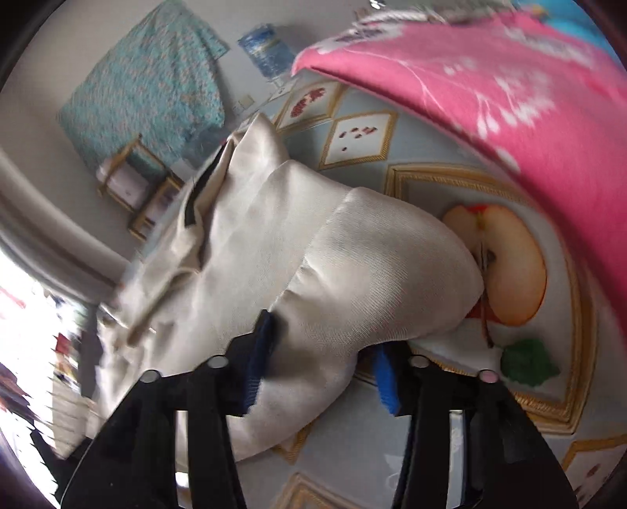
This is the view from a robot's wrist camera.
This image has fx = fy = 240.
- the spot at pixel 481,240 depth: 10.5cm.
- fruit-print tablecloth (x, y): 451,188
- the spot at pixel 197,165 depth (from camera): 145.7cm.
